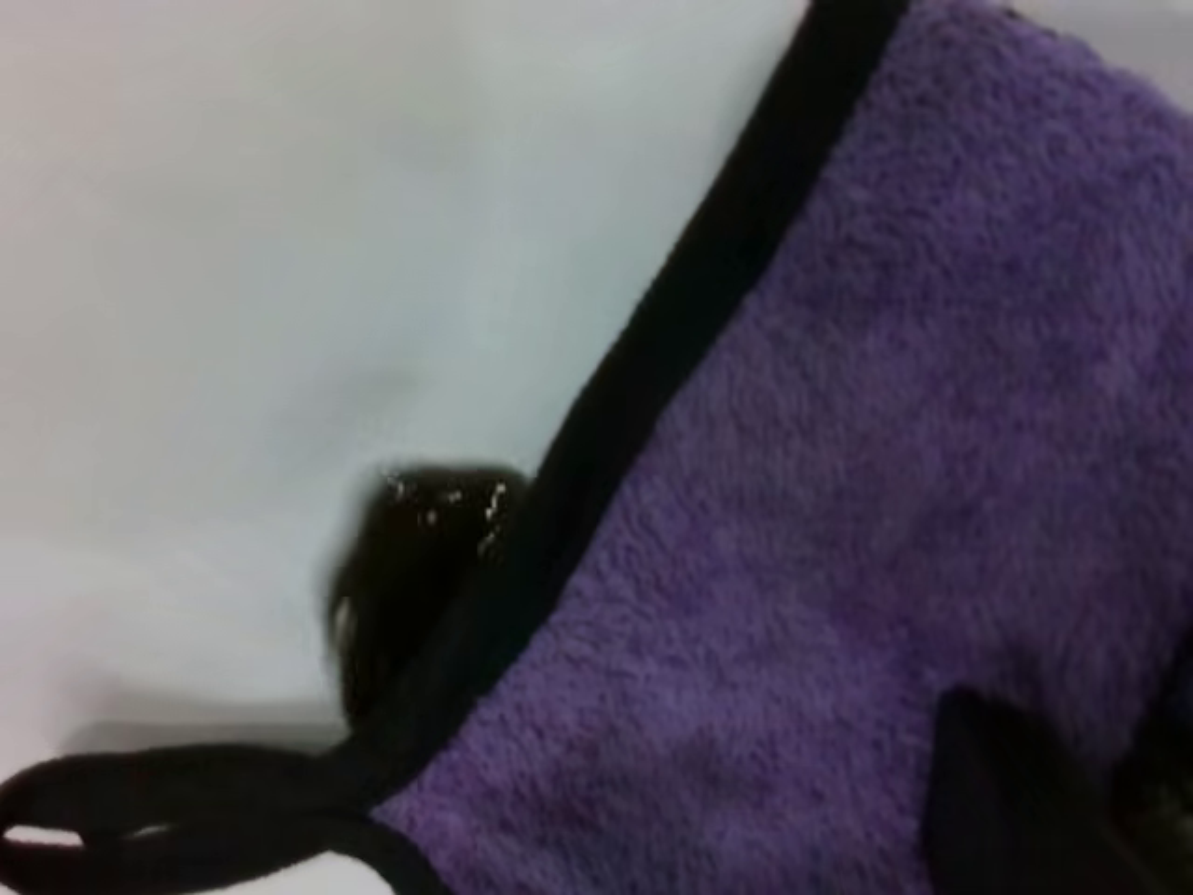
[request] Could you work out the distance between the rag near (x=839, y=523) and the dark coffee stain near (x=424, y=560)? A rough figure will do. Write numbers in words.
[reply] two inches
